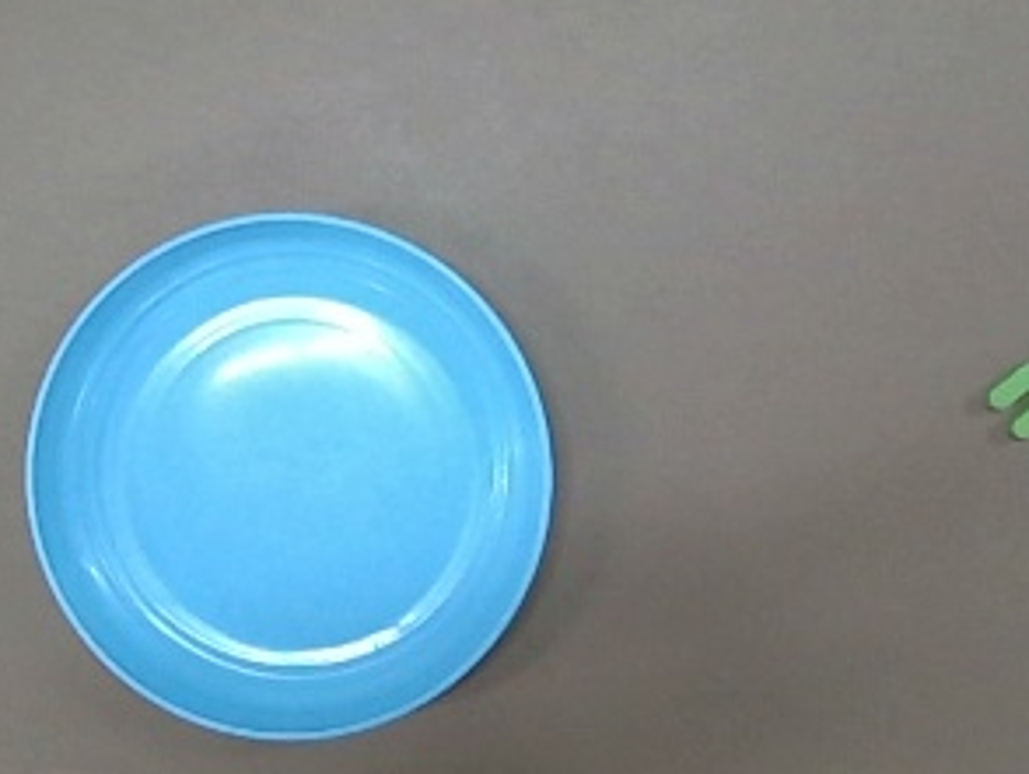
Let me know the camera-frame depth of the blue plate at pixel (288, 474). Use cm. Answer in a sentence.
The blue plate at pixel (288, 474) lies at roughly 52.5 centimetres from the camera.
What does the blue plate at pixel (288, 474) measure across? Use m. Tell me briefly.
The blue plate at pixel (288, 474) measures 0.199 metres across.
